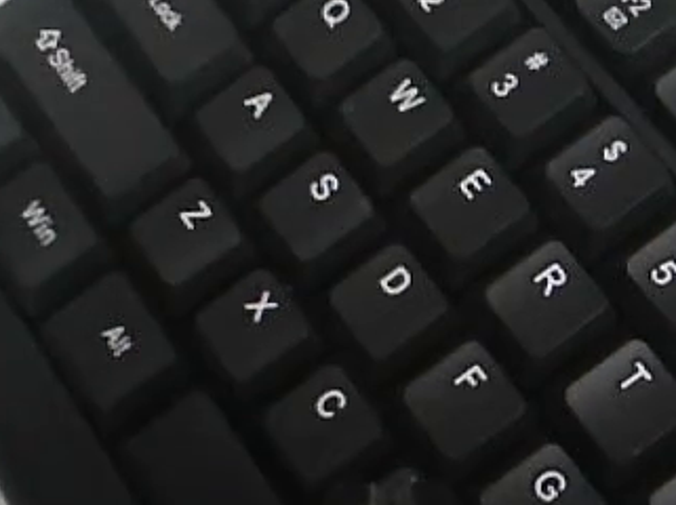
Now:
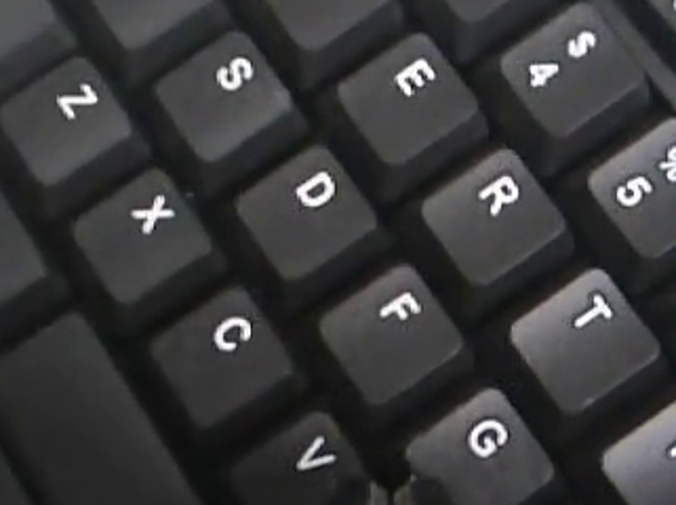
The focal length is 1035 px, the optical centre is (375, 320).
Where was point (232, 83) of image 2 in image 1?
[322, 194]
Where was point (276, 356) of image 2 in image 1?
[369, 422]
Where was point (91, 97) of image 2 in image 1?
[207, 211]
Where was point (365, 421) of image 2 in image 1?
[445, 473]
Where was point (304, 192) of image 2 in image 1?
[385, 283]
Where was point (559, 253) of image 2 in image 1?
[603, 327]
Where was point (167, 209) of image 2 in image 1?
[272, 301]
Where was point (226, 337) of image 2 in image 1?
[326, 407]
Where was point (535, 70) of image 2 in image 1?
[576, 174]
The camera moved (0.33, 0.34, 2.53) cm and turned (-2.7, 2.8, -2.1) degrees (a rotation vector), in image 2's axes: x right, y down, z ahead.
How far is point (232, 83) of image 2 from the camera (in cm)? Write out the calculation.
Same point in image 1: (322, 194)
Lens distortion: small
With the camera's turn undone = (322, 194) rotated by (2.7, -2.8, 2.1) degrees = (276, 141)
Disparity in y = 141 - 83 = 58 px
Pixels from centre = 141 - 320 = -179 px
Depth = (focal length · move down - pixels from centre · move ahead) / disparity = (1035 · 0.34 - (-179) · 2.53) / 58 = (351.9 - (-452.87)) / 58 = 804.77 / 58 = 13.9 cm
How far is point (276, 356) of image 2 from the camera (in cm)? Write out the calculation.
Same point in image 1: (369, 422)
Lens distortion: small
With the camera's turn undone = (369, 422) rotated by (2.7, -2.8, 2.1) degrees = (316, 372)
Disparity in x = 316 - 276 = 40 px
Pixels from centre = 316 - 375 = -59 px
Depth = (focal length · move right - pixels from centre · move ahead) / disparity = (1035 · 0.33 - (-59) · 2.53) / 40 = (341.55 - (-149.27)) / 40 = 490.82 / 40 = 12.3 cm
